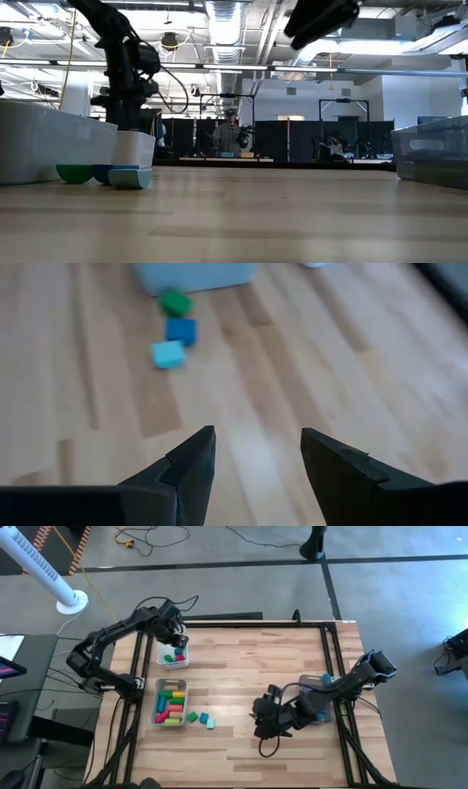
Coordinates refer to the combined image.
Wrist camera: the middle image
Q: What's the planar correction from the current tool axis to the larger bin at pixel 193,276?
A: Left by 7.2 centimeters; up by 9.7 centimeters
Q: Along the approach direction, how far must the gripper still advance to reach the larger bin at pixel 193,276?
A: 27.7 centimeters
